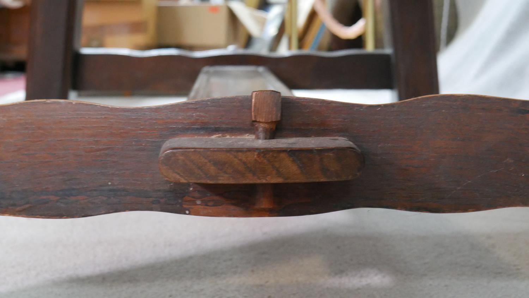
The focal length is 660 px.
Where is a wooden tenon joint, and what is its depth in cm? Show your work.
Pixel: (260, 155)
Opposite edges: (159, 157), (361, 154)
Apparent span = sqrt((361 - 159)^2 + (157 - 154)^2) = 202 px
True span: about 9.4 cm
Depth = focal length * true span / apparent span = 660 * 9.4 / 202 = 30.7 cm
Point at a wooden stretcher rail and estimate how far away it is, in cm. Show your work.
Pixel: (192, 64)
Opposite edges: (75, 69), (390, 69)
Apparent span = 390 - 75 = 315 px
True span: about 31.8 cm
Depth = focal length * true span / apparent span = 660 * 31.8 / 315 = 66.6 cm
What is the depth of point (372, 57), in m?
0.650
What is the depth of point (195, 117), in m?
0.323
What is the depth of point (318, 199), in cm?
33.6
